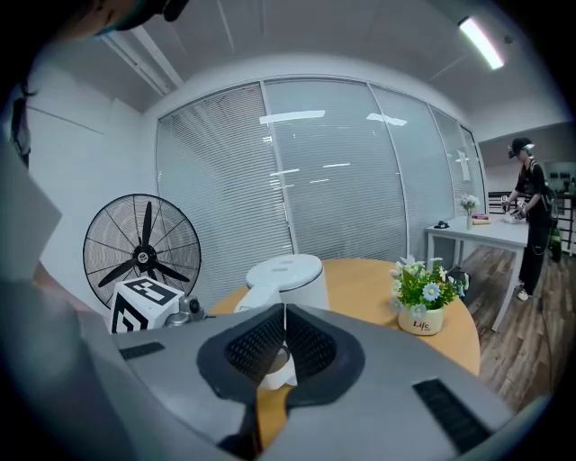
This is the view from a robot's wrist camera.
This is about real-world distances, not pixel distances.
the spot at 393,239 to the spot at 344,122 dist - 109.8cm
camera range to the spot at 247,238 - 95.2cm
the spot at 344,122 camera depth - 88.5cm
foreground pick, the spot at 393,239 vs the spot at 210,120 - the spot at 210,120
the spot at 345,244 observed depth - 100.9cm
